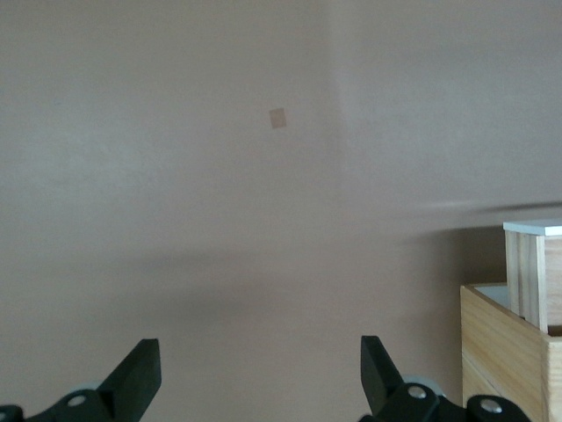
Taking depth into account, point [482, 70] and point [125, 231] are 63.2 centimeters apart.
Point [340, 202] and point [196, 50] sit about 33.7 centimeters from each other.
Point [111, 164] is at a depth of 57.2 centimeters.
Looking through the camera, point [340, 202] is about 55.2 centimeters away.
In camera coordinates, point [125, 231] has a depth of 58.1 centimeters.
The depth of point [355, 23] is 52.4 centimeters.
